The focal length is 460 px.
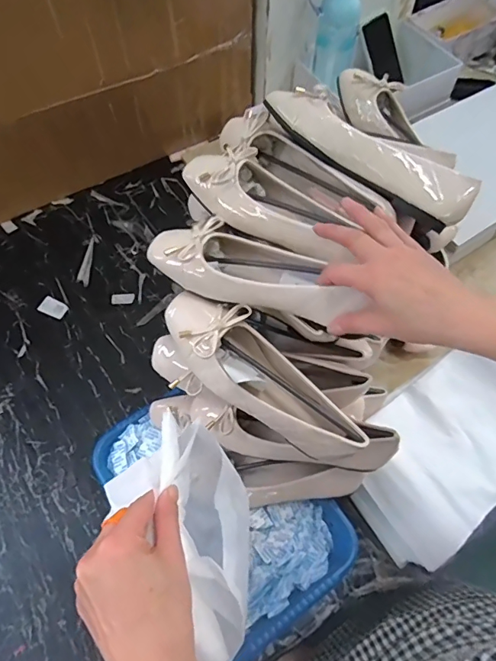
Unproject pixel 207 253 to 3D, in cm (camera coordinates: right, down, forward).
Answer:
(-4.3, -8.1, 48.1)

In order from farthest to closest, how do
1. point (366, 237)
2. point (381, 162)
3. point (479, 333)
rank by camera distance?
point (381, 162)
point (366, 237)
point (479, 333)

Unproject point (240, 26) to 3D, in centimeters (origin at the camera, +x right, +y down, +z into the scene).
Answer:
(-1.4, -57.3, 85.8)

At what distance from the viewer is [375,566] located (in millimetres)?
638

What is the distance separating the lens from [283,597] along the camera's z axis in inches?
22.37

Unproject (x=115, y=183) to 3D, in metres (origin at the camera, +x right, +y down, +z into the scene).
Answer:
(-0.281, -0.312, 0.969)

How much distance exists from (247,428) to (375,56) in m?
0.94

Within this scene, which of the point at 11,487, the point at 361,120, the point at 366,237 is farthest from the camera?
the point at 11,487

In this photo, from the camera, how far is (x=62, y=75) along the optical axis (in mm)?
769

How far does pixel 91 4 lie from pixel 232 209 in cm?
46.6

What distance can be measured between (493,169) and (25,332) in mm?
1173

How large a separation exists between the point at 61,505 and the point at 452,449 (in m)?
0.59

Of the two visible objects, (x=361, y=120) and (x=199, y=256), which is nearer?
(x=199, y=256)

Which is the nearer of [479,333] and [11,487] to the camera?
[479,333]

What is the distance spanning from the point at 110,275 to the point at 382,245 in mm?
604

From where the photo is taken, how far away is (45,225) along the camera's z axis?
923 mm

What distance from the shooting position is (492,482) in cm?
65.6

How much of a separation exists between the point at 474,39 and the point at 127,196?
3.253 ft

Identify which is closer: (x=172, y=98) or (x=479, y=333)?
(x=479, y=333)

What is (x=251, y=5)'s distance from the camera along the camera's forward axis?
2.748 feet

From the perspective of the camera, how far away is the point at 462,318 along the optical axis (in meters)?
0.35

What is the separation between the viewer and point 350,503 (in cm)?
66.4

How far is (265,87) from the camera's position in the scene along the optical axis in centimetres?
98.5
